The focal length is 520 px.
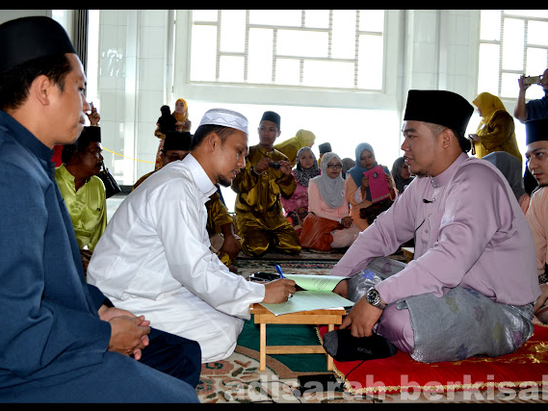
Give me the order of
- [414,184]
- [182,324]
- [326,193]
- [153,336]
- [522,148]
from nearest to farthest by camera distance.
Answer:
[153,336]
[182,324]
[414,184]
[326,193]
[522,148]

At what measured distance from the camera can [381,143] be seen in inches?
481

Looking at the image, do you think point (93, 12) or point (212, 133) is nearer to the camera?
point (212, 133)

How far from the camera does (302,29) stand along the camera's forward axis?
12.3m

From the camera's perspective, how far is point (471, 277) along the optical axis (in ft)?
7.32

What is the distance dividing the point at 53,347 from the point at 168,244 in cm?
87

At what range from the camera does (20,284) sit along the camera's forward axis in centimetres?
103

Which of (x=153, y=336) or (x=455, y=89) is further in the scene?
(x=455, y=89)

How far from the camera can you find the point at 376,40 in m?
12.3

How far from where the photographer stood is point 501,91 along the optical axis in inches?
475

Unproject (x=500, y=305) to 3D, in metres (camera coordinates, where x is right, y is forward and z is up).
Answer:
(0.94, 2.19, -0.42)

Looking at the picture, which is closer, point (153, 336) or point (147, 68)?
point (153, 336)

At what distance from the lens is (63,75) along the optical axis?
1.26 metres

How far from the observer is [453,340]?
6.82ft

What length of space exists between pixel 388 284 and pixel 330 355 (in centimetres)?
37

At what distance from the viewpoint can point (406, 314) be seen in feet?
6.92

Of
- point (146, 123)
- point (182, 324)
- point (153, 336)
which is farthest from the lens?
point (146, 123)

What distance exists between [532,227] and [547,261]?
0.18m

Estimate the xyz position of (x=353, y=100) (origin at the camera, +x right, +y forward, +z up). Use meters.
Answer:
(1.85, 12.09, 2.43)

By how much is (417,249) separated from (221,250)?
2237 millimetres

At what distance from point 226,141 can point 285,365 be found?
1001 mm

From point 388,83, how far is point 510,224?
1042 cm

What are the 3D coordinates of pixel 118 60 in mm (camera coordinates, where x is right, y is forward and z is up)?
(-3091, 10343, 2899)
